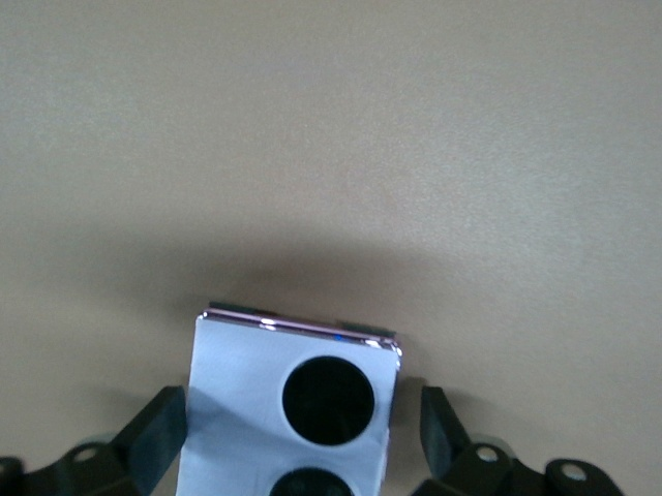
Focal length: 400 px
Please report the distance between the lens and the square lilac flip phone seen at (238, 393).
Seen from the camera, the square lilac flip phone seen at (238, 393) lies at a depth of 14.2 cm.

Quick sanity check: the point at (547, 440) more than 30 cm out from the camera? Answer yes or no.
no

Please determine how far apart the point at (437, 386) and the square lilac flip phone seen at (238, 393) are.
The real-world distance between the point at (437, 386) and the square lilac flip phone seen at (238, 393) is approximately 7.4 cm.

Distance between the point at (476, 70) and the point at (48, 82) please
In the real scene, the point at (476, 70) and the point at (48, 82) are separated by 16.9 cm, point to point.

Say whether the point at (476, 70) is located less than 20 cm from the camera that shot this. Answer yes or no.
yes

